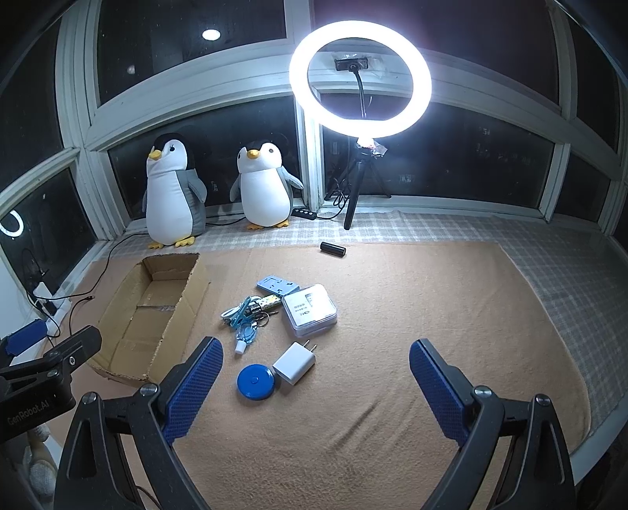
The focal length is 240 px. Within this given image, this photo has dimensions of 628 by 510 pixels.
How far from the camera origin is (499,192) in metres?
0.605

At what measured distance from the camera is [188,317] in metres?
0.352

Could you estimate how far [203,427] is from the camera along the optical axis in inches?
9.46

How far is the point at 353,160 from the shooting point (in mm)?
517

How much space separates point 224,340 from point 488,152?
830 millimetres

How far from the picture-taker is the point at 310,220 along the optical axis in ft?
1.989

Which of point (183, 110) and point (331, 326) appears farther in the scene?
point (183, 110)

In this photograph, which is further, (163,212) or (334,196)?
(334,196)

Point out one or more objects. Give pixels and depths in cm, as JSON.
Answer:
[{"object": "white wall charger", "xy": [294, 363], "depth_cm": 29.1}, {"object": "round blue plastic disc", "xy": [254, 383], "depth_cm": 28.1}]

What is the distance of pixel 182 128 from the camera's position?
50.7 centimetres

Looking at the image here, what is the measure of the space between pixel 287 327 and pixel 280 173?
350 millimetres

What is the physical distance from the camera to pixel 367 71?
1.227 ft

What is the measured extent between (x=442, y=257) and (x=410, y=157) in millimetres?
300

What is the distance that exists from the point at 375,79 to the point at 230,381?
2.052 ft

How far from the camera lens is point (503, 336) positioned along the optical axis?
30.4cm

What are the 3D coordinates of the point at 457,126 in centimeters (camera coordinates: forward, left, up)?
(49.0, -39.2, 40.2)

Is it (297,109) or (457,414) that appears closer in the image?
(457,414)

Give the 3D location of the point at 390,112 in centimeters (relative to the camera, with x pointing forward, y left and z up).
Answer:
(47.2, -18.1, 38.6)
